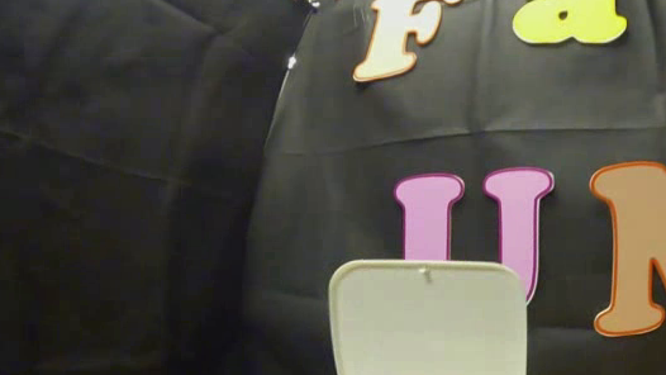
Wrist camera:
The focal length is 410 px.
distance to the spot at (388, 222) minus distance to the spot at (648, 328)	35.7 centimetres.
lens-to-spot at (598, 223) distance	49.7 centimetres.
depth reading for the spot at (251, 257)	98.4 centimetres.
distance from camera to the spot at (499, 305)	30.9 centimetres.
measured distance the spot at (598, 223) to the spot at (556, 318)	18.7 centimetres.
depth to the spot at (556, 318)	52.0 centimetres.
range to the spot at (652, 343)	40.8 centimetres.
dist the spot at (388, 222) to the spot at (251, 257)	40.0 centimetres.
